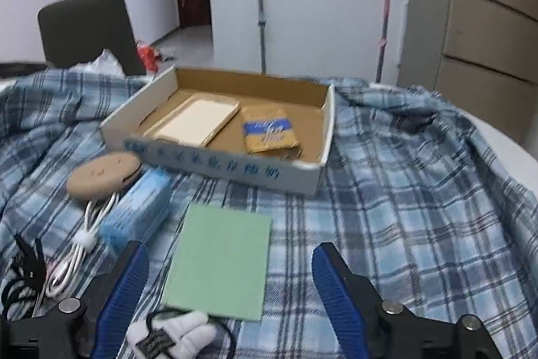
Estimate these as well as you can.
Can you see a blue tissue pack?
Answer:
yes
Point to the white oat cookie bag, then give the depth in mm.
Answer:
white oat cookie bag not visible
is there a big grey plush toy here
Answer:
no
